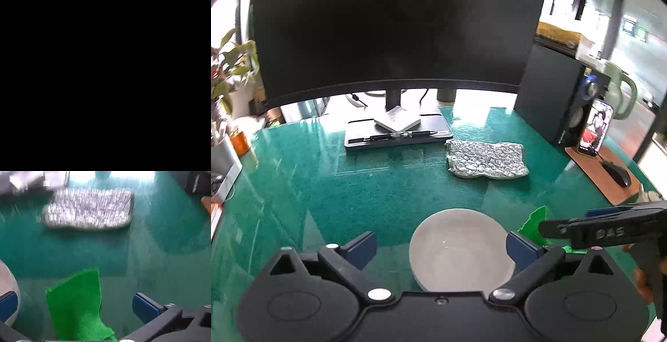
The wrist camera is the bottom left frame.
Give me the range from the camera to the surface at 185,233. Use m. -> 0.278
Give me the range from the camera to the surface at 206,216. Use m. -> 0.299
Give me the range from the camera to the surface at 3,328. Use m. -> 0.060
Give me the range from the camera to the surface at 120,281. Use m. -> 0.235
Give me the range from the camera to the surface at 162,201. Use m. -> 0.326
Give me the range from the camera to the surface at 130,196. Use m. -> 0.304
